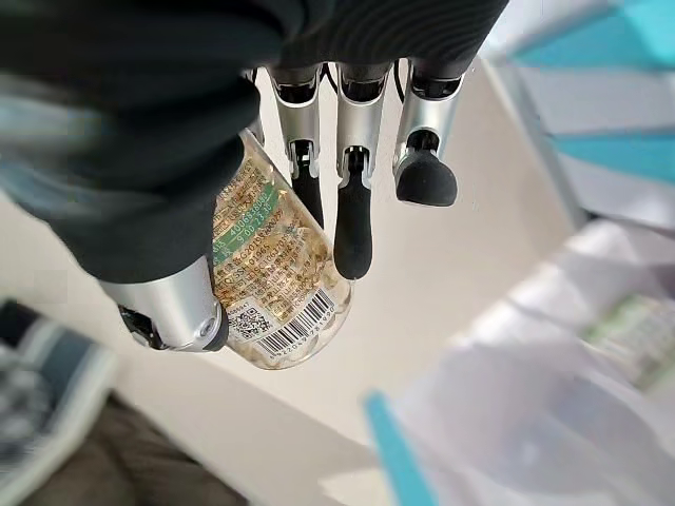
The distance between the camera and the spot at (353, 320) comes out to 59.2 cm.
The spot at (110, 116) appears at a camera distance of 3.9 cm.
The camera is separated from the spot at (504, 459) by 27.8 cm.
